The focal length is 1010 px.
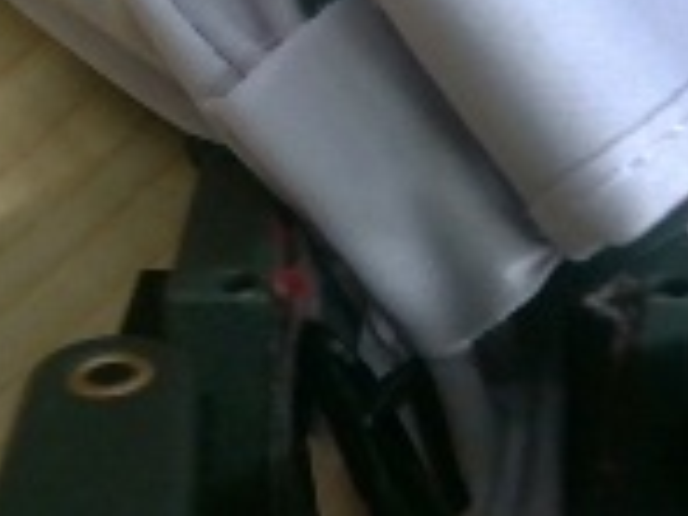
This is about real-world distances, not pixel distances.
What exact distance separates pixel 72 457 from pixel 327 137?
1.28 inches

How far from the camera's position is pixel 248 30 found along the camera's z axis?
0.278 feet

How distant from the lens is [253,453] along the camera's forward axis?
7.5cm

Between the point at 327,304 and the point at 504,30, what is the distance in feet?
0.090

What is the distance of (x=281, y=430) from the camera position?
76 millimetres

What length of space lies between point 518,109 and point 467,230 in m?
0.011

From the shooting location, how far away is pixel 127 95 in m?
0.118

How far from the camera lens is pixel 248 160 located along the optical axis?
0.278 feet

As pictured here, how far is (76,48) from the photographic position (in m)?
0.112

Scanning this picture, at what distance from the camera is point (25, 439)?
0.064 m

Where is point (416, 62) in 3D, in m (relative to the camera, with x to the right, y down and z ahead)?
(0.006, -0.016, 0.080)

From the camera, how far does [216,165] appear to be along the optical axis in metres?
0.091

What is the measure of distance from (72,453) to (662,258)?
46 millimetres

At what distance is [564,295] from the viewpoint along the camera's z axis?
3.30 inches

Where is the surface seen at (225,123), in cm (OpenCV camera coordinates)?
(-1.0, -1.1, 8.3)

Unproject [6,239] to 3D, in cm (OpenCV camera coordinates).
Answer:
(-3.6, -0.2, 10.8)

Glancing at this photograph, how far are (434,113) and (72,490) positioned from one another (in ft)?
0.130
